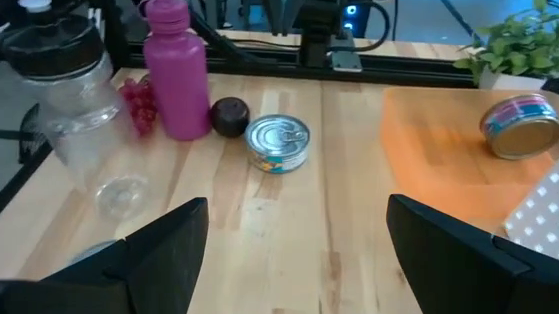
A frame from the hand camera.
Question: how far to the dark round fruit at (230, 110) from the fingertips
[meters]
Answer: Something like 0.352 m.

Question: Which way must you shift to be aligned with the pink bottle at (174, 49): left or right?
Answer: Should be left.

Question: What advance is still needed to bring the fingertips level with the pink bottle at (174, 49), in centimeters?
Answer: Approximately 30.1 cm.

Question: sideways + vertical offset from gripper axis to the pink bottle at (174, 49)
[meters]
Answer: Go 0.127 m left and 0.041 m up.

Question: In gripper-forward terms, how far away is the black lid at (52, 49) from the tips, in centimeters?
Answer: 14.3 cm forward.

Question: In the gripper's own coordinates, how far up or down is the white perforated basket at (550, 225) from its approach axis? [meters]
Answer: Move the gripper 0.111 m down.

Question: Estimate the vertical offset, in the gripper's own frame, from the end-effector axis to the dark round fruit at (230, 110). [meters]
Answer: It's 0.040 m down in the gripper's frame.

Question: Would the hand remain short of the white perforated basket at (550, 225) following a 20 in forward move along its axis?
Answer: no

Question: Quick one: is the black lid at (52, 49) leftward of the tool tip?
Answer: yes

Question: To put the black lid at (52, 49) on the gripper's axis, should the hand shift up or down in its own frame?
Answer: Move the gripper up.

